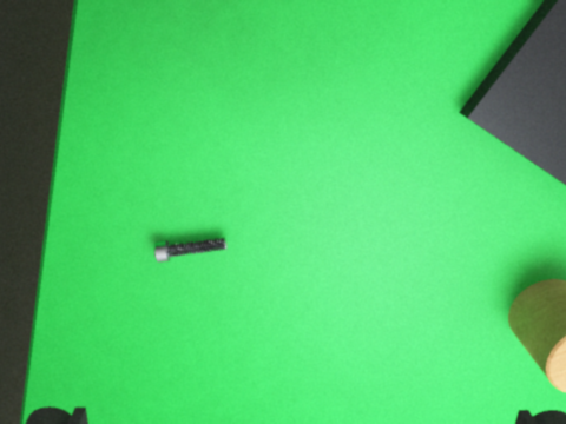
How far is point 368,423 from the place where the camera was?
276 mm

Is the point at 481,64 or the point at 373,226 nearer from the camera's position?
the point at 481,64

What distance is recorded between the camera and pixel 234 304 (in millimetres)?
242

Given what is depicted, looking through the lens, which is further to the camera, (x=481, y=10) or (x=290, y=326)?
(x=290, y=326)

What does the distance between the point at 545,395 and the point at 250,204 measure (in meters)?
0.188

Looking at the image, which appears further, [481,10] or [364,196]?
[364,196]

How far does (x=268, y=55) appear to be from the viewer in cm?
19.9

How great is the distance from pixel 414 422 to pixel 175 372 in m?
0.129

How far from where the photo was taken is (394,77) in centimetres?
20.5

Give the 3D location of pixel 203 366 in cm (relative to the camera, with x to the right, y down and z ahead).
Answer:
(-3.9, 7.7, 25.6)

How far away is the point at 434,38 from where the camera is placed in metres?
0.200

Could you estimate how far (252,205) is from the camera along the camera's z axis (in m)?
0.223

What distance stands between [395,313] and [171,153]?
0.422 feet

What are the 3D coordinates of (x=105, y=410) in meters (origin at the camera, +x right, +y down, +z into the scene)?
(-0.091, 0.102, 0.264)

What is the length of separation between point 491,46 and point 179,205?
5.51 inches

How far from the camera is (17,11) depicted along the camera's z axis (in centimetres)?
30.1

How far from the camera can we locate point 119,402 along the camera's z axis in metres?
0.262
